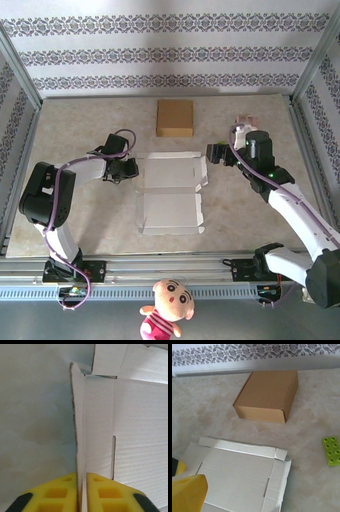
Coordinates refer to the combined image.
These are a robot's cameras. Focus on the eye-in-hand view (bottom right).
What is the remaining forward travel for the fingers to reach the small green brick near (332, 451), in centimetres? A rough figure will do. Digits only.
17
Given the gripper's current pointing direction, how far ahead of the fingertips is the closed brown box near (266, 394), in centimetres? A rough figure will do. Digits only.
31
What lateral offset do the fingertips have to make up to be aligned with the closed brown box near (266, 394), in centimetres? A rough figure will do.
left 2
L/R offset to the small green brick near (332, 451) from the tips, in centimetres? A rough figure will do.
right 13
